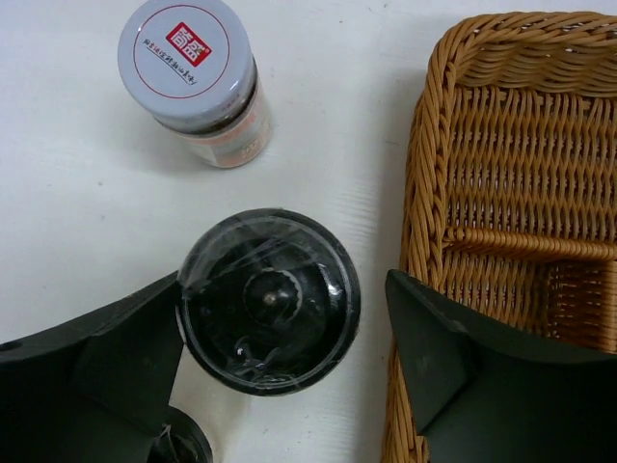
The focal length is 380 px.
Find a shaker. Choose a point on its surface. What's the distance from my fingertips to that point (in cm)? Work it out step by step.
Where the fingertips would meet: pixel (289, 278), depth ≈ 14.9 cm
Shaker: pixel (259, 328), depth ≈ 12.3 cm
Ahead = object depth - fingertip depth = 12.3 - 14.9 = -2.6 cm
Right of the fingertips ≈ -0.9 cm
Down from the fingertips ≈ 1.3 cm
Straight-line distance = sqrt(ahead^2 + right^2 + down^2) = sqrt((-2.6)^2 + (-0.9)^2 + 1.3^2) = 3.0 cm
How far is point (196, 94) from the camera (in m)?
0.170
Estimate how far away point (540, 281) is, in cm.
24.4
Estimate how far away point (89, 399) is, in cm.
8.0
